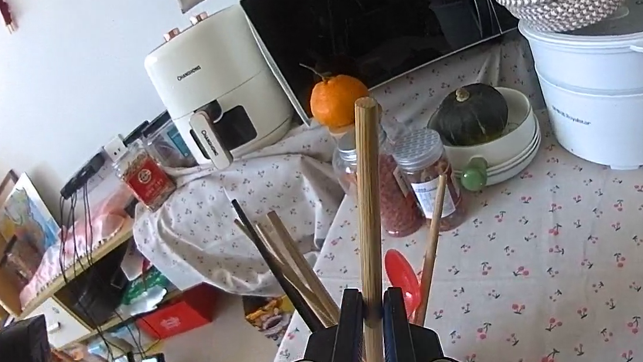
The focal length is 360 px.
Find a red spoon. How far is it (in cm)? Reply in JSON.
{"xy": [400, 271], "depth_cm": 20.6}
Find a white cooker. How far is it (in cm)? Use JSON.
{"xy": [621, 94], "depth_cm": 30.8}
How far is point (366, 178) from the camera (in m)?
0.11
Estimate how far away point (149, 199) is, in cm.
69.5
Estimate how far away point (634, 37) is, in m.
0.26
